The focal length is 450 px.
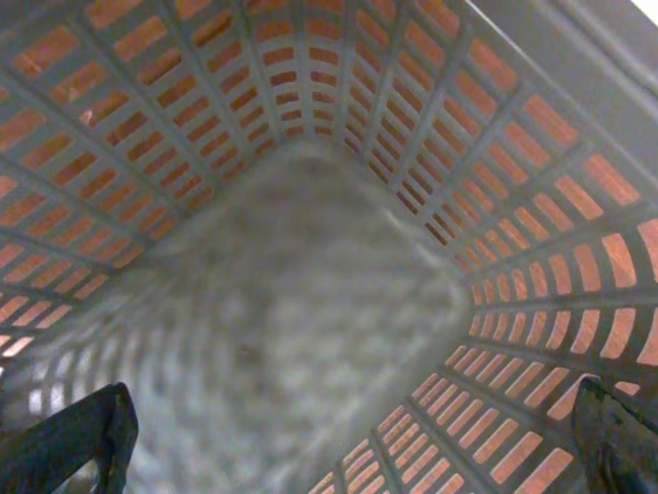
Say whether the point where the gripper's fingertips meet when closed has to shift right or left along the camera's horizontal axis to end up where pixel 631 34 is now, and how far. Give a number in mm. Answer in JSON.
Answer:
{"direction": "right", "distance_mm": 93}

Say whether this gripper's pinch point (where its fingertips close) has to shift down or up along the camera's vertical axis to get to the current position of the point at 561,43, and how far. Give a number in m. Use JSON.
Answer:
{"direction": "up", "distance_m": 0.106}

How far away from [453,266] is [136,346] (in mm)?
275

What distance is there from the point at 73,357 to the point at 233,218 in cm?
17.4

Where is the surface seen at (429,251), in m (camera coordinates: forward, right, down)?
(0.385, 0.088, 0.004)

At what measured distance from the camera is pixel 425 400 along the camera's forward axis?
0.322 metres

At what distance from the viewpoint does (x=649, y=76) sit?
137 millimetres

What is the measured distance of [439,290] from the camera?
1.251 ft

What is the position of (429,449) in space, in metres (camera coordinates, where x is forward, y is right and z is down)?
(0.252, 0.058, 0.117)

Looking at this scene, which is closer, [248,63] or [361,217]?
[248,63]

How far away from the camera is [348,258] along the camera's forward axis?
1.280 feet

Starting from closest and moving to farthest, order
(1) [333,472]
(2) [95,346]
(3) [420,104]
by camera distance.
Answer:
1. (3) [420,104]
2. (1) [333,472]
3. (2) [95,346]

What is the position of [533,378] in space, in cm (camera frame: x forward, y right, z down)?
(22.5, 10.7, 6.8)

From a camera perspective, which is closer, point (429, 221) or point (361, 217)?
point (429, 221)

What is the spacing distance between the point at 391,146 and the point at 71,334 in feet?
0.990

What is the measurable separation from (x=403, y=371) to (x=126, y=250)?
0.244 m

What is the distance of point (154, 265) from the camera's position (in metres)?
0.388

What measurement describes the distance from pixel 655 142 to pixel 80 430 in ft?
0.601

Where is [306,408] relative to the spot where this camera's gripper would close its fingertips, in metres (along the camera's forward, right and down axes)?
(0.273, -0.024, 0.099)

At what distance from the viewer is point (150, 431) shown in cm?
36.8

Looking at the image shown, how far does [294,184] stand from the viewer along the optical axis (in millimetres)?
404

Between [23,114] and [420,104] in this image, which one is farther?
[420,104]

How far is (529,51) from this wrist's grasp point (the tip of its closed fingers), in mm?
149

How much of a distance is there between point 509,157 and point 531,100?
4.2cm

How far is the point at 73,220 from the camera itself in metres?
0.294

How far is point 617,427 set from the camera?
76 mm

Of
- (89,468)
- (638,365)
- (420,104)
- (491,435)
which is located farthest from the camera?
(420,104)
